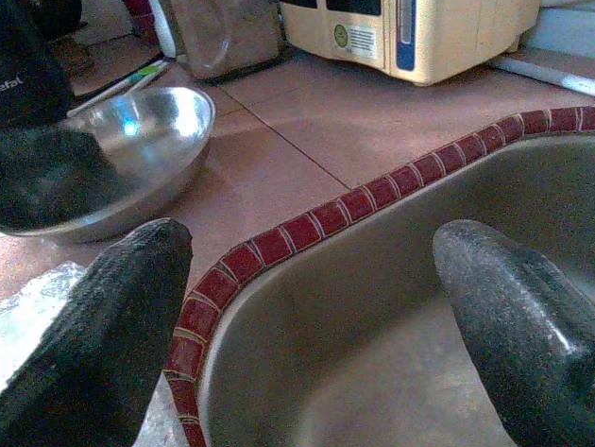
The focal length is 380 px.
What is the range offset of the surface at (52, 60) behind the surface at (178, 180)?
15.8 cm.
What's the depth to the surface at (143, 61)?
55.7 cm.
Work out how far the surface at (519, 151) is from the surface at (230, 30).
30.2 cm.
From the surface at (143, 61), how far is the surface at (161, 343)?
58.4 cm.
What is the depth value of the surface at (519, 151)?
27.3 cm.
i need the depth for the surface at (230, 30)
39.3 cm.
